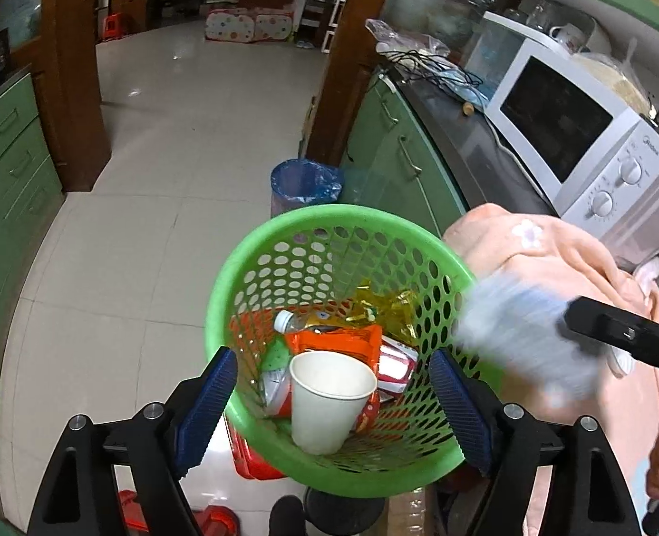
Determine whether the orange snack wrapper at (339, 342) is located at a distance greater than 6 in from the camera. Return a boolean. True
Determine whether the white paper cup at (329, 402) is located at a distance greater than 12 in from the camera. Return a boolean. False
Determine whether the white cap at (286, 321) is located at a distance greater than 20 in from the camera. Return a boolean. False
